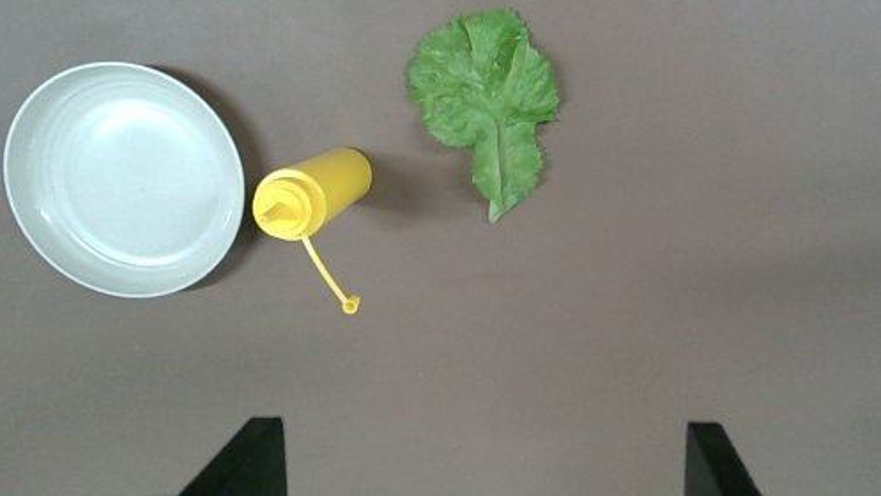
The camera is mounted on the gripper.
**Question:** Approaching the green lettuce leaf to sweep it over to the yellow squeeze bottle at column 303, row 195: come at it from the right or left, in camera terms?
**Answer:** Right.

**Question:** With image x growing to the right, if the target is the green lettuce leaf and the gripper is at the yellow squeeze bottle at column 303, row 195, is the error (target x minus gripper x) negative or positive?
**Answer:** Positive.

